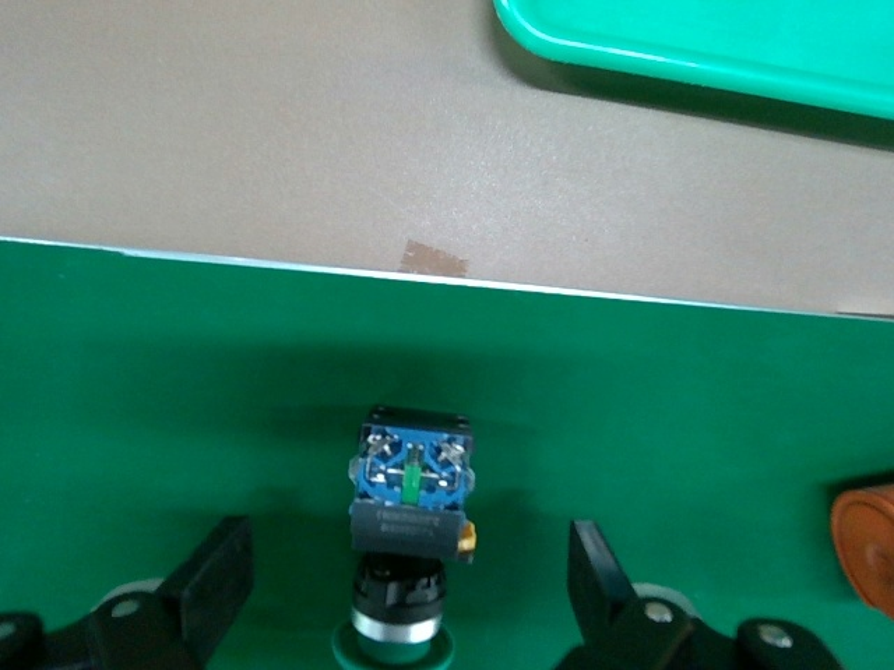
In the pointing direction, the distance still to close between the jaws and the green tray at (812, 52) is 4 inches.
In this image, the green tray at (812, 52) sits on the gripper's right.
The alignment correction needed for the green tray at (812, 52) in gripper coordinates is 7 inches right and 7 inches up.
